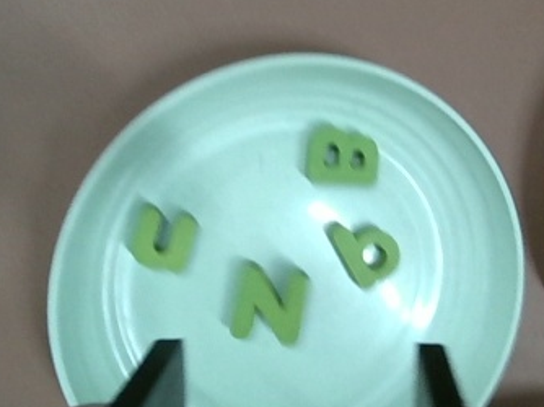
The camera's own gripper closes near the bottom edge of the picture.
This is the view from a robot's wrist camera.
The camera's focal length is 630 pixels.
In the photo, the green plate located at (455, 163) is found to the right of the gripper.
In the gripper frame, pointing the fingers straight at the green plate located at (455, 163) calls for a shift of 6.2 cm right and 4.6 cm up.
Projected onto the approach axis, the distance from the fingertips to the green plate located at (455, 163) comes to 12.2 cm.
